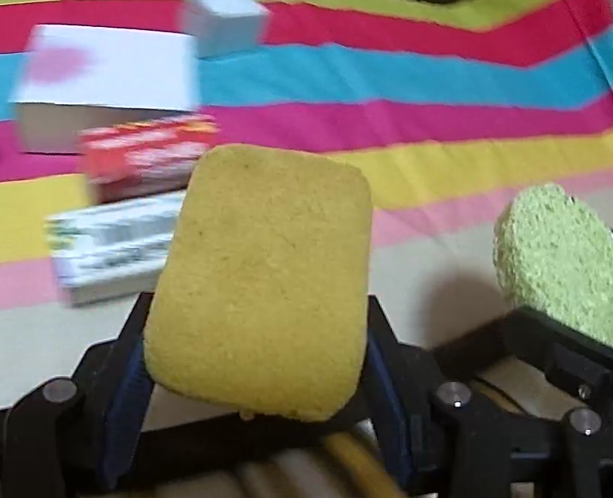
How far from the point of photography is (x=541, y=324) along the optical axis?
13.3cm

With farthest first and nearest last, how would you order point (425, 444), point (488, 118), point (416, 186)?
point (488, 118) > point (416, 186) > point (425, 444)

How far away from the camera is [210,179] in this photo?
11.2 centimetres

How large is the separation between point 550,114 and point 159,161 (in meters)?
0.406

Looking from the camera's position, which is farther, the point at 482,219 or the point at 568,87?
the point at 568,87

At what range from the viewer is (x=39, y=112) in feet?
0.584

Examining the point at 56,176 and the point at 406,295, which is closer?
the point at 56,176

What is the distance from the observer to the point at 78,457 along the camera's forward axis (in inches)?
2.58

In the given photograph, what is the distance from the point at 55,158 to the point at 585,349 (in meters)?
0.235

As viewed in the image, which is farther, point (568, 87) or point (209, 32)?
point (568, 87)

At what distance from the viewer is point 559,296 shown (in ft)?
0.466

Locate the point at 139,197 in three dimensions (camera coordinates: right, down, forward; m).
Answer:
(-0.068, -0.020, 0.179)

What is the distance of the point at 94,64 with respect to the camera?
0.640 feet

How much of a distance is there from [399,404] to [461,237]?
20.5 cm

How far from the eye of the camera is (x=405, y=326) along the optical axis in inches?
8.77

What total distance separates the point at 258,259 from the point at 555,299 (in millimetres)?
104

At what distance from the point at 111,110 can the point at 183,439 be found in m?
0.144

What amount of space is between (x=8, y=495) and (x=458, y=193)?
0.287 meters

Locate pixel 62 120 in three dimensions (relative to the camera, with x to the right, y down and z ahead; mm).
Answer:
(-111, -57, 185)

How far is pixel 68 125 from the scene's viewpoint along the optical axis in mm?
189

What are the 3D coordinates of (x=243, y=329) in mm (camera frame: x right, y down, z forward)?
(-13, 17, 97)

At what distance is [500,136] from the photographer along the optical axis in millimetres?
350

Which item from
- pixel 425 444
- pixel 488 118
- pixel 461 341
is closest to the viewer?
pixel 425 444
